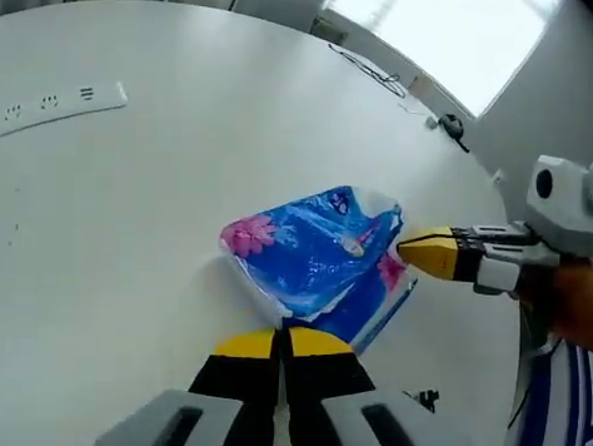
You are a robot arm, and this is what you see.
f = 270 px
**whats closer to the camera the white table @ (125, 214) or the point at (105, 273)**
The point at (105, 273)

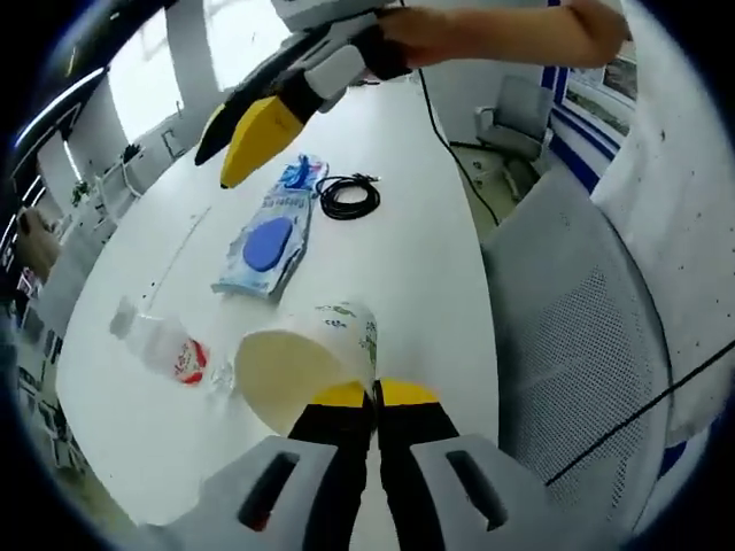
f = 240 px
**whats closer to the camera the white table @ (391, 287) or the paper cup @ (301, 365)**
The paper cup

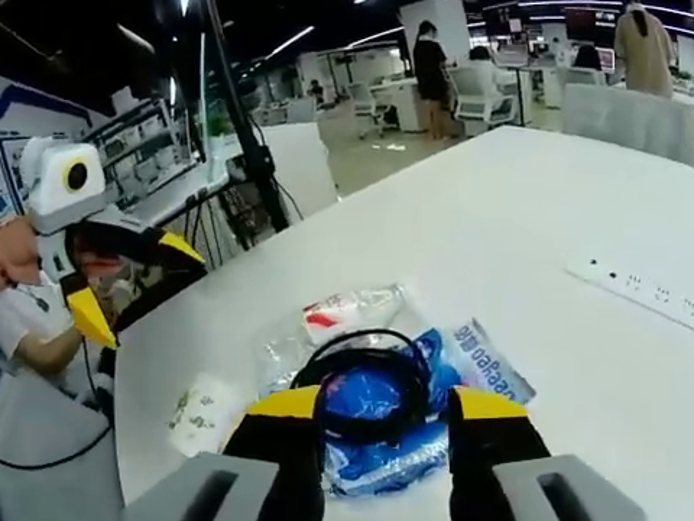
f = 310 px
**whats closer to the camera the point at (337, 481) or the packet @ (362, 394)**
The point at (337, 481)

